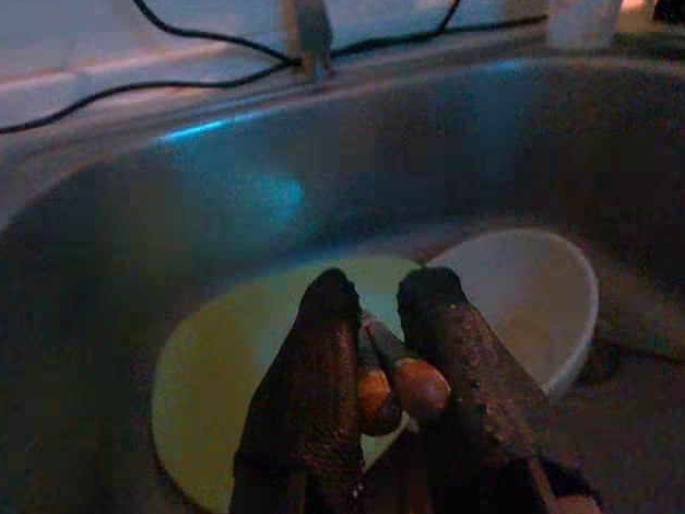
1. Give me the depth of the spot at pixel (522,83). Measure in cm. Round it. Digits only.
38
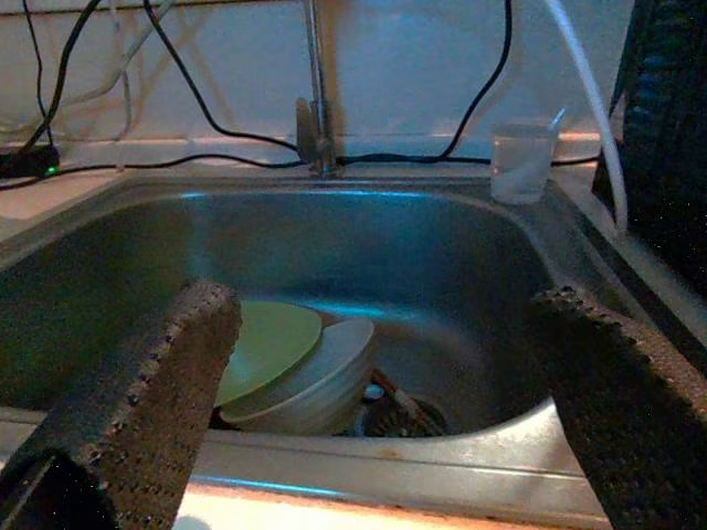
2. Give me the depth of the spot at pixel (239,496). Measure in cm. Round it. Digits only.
18
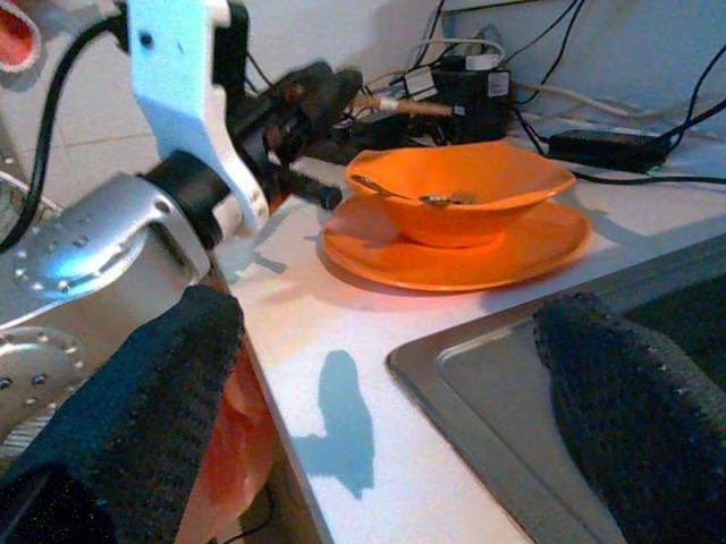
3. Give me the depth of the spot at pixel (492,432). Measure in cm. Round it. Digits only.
22
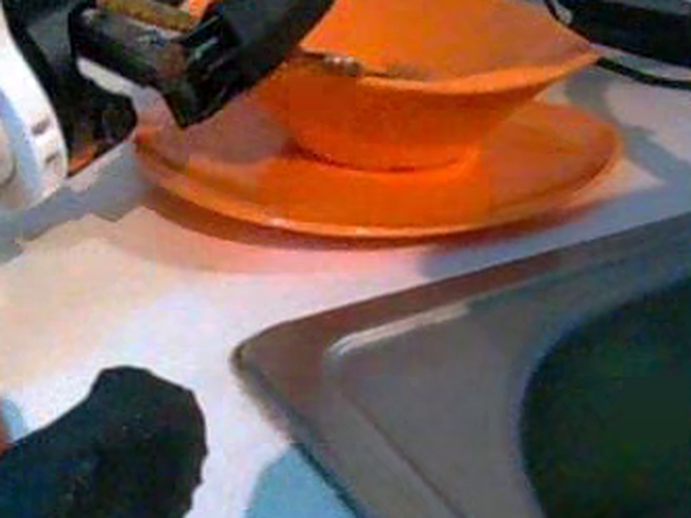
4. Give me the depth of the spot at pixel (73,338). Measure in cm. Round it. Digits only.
29
